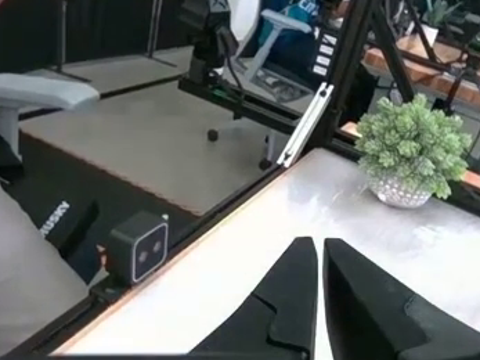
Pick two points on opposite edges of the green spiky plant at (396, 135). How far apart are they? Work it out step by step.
Actual size ≈ 14.3 cm
Opposite edges: (359, 123), (464, 157)
Size in the image = √((464 - 359)² + (157 - 123)²) = 110 px
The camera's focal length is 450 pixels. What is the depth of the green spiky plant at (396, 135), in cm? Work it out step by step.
Depth = focal length × actual size / size in the image = 450 × 14.3 / 110 = 58.5 cm
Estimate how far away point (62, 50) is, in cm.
318.0
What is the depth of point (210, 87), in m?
0.824
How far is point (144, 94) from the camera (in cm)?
323.1
